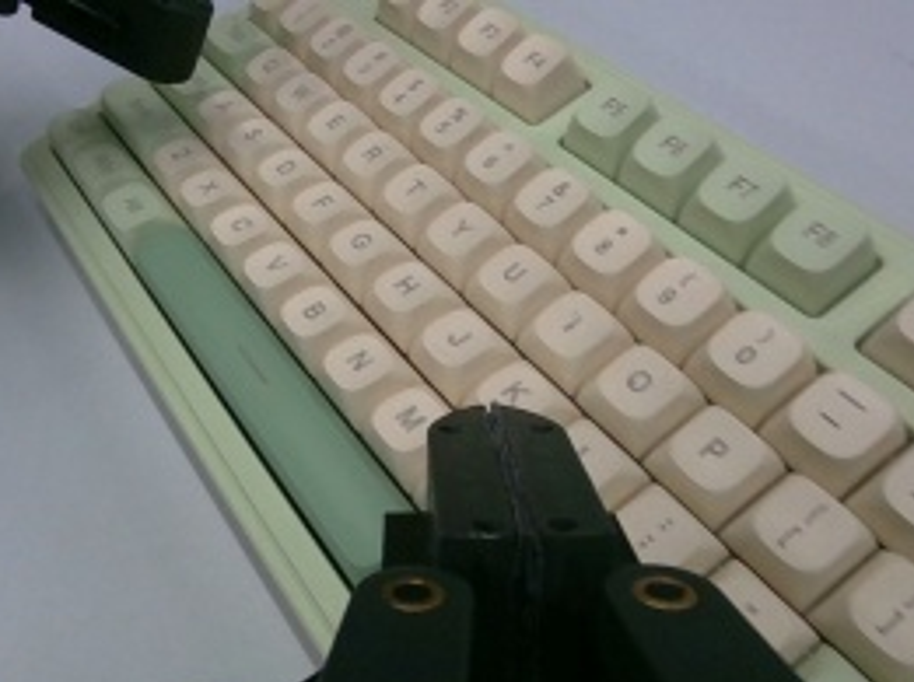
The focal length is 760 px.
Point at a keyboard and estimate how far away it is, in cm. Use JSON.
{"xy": [400, 225], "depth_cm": 18.4}
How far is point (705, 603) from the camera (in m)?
0.066
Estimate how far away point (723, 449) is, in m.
0.134
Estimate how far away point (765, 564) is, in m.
0.125
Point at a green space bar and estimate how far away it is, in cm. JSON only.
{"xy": [337, 484], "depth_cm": 14.8}
